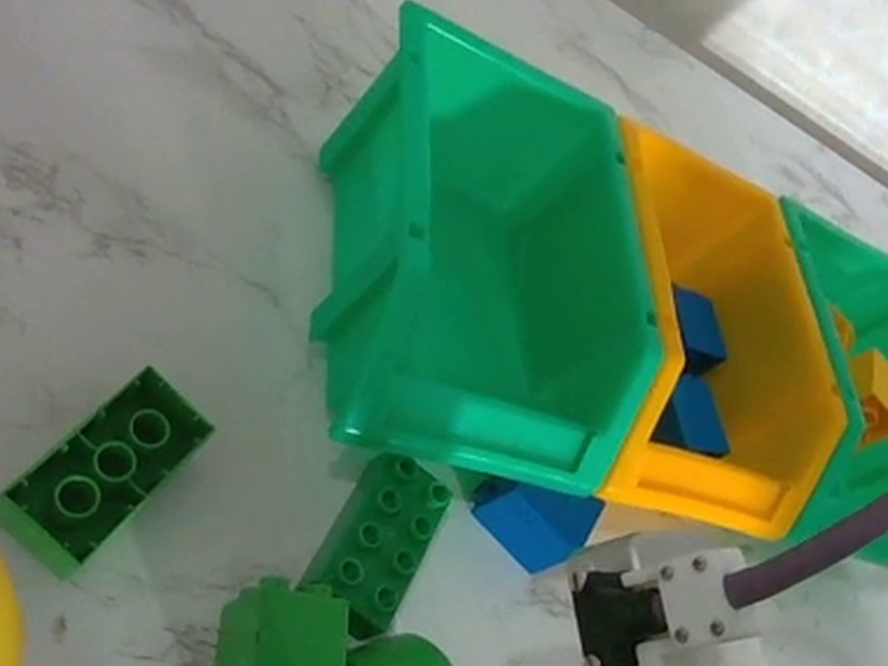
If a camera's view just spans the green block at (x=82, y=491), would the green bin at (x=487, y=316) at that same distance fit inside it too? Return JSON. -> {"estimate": "no"}
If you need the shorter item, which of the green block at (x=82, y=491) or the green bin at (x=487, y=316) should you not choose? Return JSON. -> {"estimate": "the green bin"}
